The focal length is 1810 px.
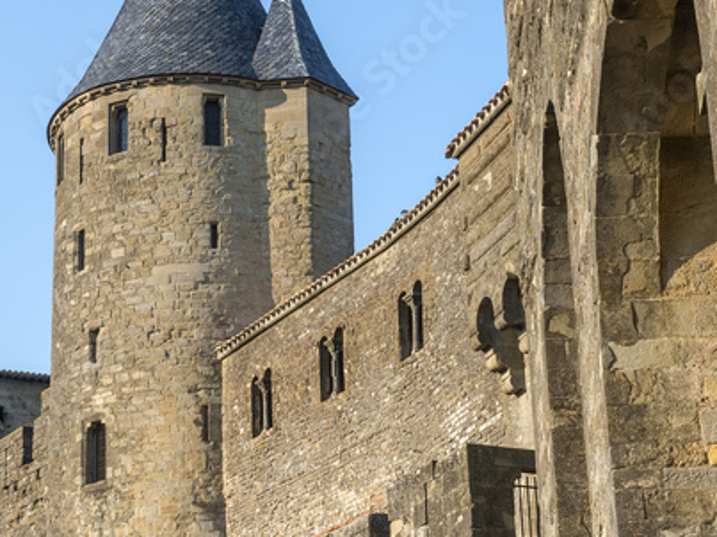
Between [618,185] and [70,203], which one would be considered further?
[70,203]

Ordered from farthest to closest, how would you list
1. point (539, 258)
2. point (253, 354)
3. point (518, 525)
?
point (253, 354) → point (518, 525) → point (539, 258)

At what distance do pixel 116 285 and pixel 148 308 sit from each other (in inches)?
27.6

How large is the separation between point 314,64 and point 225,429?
6.17 meters

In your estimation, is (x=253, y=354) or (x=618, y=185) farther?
(x=253, y=354)

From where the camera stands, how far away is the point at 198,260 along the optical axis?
2793 cm

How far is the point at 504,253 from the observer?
13297 mm

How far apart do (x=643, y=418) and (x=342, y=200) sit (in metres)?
21.2

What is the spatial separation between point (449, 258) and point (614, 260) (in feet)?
47.5

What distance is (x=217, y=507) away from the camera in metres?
26.7

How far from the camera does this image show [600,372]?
7914mm

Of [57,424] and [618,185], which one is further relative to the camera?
[57,424]

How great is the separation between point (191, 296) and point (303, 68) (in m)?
4.11

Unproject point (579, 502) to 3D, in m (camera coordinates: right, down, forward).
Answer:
(1.10, 1.17, 9.07)

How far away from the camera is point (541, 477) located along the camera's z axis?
9.67 m

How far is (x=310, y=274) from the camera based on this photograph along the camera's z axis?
2795 cm

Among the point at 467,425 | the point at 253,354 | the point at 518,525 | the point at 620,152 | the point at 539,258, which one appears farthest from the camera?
the point at 253,354

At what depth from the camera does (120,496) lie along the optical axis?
27.0m

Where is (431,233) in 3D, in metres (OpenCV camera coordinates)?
(0.92, -0.43, 23.04)

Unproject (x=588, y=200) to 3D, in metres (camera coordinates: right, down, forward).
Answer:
(1.00, -0.30, 8.04)

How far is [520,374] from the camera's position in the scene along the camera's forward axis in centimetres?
1354

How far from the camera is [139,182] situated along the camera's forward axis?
2834cm

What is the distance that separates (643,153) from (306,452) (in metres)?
17.8
